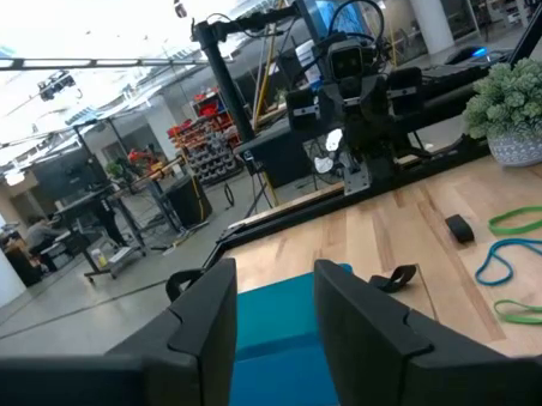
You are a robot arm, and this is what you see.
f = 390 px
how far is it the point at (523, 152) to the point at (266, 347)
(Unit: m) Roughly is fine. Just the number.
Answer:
0.4
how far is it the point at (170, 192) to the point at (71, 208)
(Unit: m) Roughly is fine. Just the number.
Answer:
1.1
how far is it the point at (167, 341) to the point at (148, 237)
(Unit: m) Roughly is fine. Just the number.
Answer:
4.1
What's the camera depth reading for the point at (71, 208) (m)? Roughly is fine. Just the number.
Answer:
3.9
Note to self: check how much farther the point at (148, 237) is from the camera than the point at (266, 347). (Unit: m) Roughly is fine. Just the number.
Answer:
3.6
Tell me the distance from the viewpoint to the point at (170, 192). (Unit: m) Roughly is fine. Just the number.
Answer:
3.9
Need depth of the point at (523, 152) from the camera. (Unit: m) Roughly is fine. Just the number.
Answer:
0.5
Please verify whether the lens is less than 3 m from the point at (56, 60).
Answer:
No
